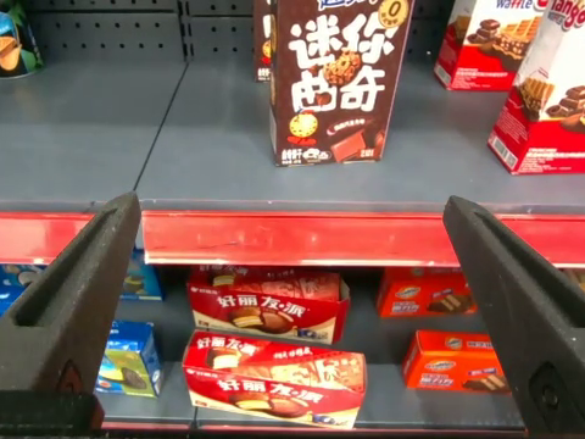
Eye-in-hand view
**Under 48 cm from the camera, the spot at (297, 112)?
A. No
B. Yes**
B. Yes

**How far off is the spot at (166, 48) from whoever took this picture?
A. 28.4 cm
B. 9.3 cm
C. 49.6 cm
D. 16.3 cm**
C. 49.6 cm

**Depth of the spot at (313, 227) from the viewer?
A. 47.3 cm
B. 28.2 cm**
B. 28.2 cm

**how far away is the spot at (10, 184) from the camera in this shot
A. 42.4 cm
B. 29.6 cm**
B. 29.6 cm

**camera to the spot at (262, 21) distance pls
A. 42.3 cm
B. 21.3 cm
C. 30.0 cm
D. 15.1 cm**
A. 42.3 cm

**What distance separates the spot at (248, 417) from the camera?
A. 35.4 cm
B. 55.0 cm**
B. 55.0 cm

**From the camera's point of view, is the spot at (138, 374) more than 70 cm away?
A. Yes
B. No**
B. No

